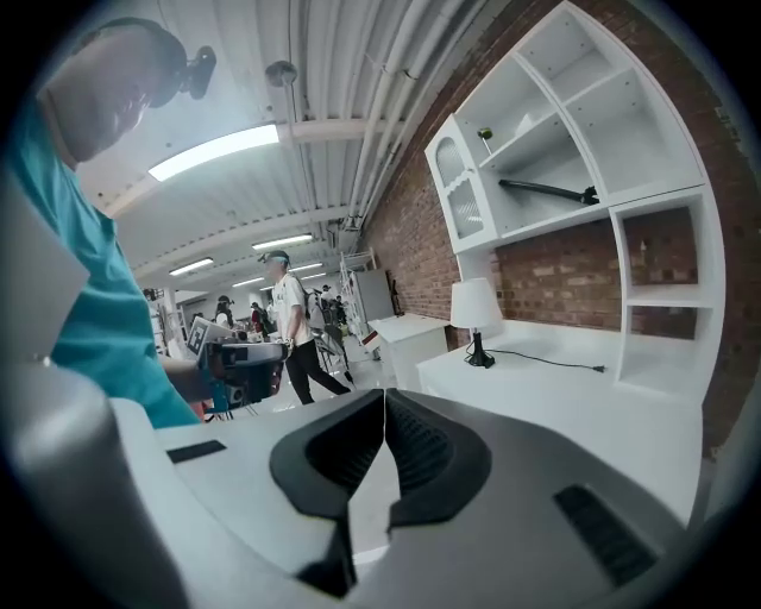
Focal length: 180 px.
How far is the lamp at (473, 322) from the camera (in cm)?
68.3
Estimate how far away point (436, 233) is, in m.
1.500
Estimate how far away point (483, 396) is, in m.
0.503
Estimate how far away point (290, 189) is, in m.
2.225
